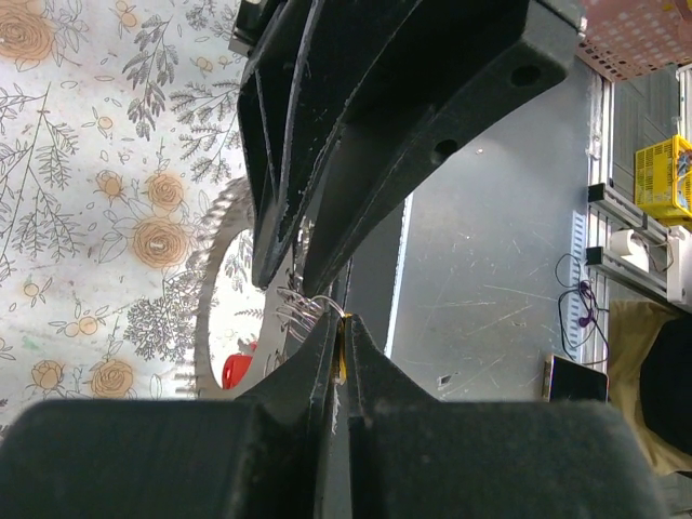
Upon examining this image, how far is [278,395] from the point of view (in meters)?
0.078

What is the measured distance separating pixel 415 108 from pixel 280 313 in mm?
93

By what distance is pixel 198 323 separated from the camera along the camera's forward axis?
33.7 cm

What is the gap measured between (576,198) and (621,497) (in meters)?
0.759

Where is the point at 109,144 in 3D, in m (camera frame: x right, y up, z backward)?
(-0.181, 0.091, -0.316)

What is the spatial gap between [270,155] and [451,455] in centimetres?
13.3

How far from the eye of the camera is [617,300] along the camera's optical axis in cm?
80.8

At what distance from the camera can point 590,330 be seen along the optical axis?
67.1 cm

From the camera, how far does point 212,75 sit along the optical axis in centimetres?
36.5

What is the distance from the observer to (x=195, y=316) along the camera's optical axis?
1.109 feet

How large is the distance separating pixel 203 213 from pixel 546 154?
21.22 inches

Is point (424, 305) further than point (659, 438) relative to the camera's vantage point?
No

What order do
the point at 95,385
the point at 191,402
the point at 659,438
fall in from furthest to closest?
the point at 659,438
the point at 95,385
the point at 191,402

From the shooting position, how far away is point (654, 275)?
2.624 feet

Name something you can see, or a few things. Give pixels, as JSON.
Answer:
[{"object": "grey ridged keyring", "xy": [212, 283]}, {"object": "red key", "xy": [238, 369]}]

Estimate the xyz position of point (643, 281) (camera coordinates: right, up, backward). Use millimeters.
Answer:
(538, -30, -758)

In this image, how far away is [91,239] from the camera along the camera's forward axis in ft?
0.995

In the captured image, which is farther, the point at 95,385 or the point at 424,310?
the point at 424,310
